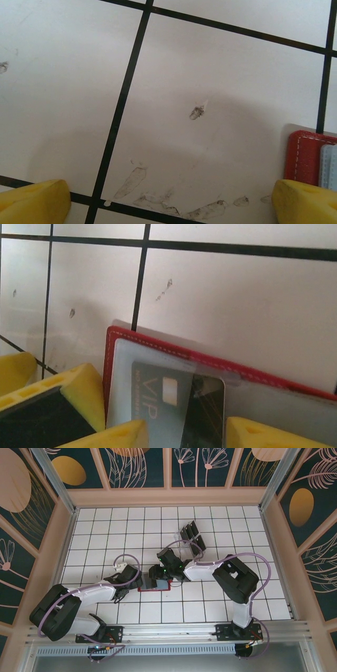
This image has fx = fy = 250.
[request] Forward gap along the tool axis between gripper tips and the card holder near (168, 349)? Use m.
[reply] 0.04 m
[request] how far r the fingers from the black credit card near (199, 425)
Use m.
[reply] 0.02 m
